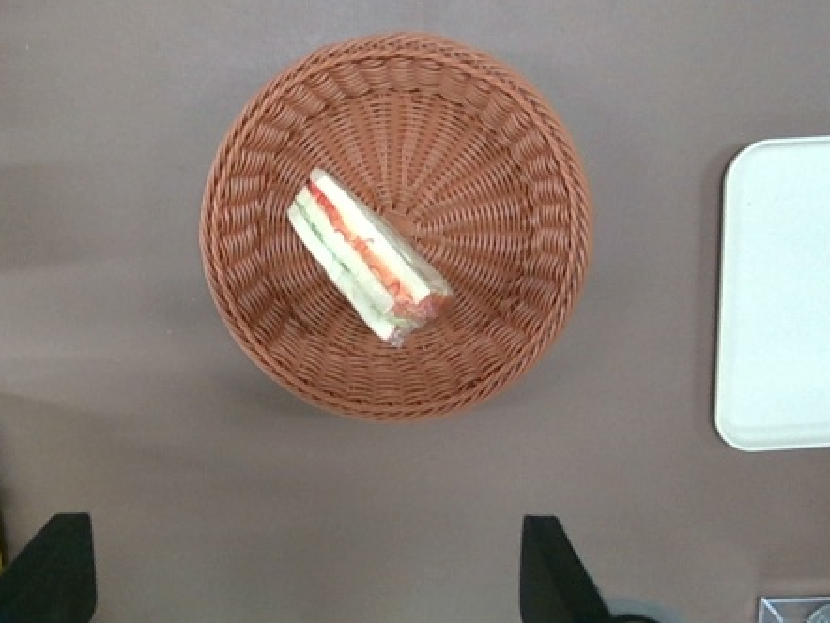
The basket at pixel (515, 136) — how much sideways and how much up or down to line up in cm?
right 12.6 centimetres, up 10.5 centimetres

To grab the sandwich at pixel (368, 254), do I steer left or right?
right

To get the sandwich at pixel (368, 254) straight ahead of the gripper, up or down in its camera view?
up

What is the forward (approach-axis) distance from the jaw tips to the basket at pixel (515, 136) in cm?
~41.0 centimetres

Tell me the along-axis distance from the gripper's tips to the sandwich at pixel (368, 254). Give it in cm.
~35.3 centimetres

